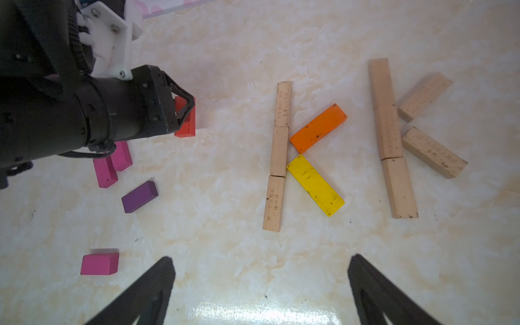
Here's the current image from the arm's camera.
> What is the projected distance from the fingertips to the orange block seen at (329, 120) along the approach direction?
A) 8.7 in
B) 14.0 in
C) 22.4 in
A
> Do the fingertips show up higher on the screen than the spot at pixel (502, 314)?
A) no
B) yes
B
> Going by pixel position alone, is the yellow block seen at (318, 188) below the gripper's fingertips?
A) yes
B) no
B
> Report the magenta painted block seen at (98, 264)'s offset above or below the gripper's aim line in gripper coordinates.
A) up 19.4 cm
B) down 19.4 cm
B
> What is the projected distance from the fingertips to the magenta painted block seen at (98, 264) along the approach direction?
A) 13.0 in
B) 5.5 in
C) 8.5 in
B
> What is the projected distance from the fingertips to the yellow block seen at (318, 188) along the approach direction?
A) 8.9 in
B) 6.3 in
B
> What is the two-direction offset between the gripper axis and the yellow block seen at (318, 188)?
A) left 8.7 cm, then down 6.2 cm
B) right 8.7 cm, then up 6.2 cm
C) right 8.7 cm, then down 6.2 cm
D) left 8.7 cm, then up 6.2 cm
C
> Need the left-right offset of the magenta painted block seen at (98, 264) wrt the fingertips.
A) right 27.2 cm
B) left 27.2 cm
B
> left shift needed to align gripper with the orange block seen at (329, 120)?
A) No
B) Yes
A
